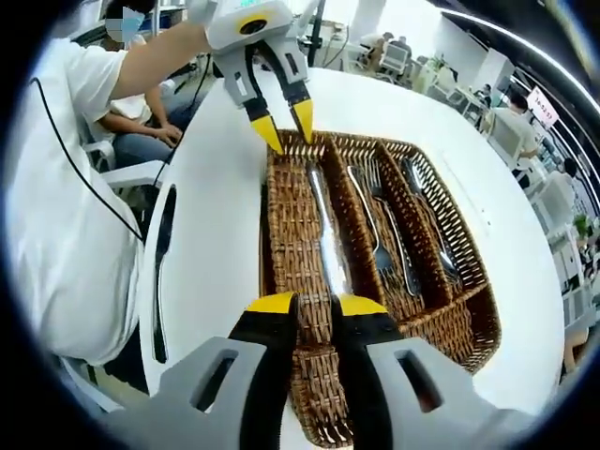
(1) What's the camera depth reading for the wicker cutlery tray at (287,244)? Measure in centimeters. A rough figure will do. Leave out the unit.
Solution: 21
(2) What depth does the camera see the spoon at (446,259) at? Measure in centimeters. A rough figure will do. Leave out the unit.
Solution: 21
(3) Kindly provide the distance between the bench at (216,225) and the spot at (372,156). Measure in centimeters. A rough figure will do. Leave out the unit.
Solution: 25
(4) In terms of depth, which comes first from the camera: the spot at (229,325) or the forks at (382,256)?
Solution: spot at (229,325)
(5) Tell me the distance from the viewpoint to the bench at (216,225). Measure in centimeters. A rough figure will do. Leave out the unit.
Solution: 21
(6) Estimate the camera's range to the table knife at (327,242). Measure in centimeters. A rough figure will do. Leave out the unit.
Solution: 22
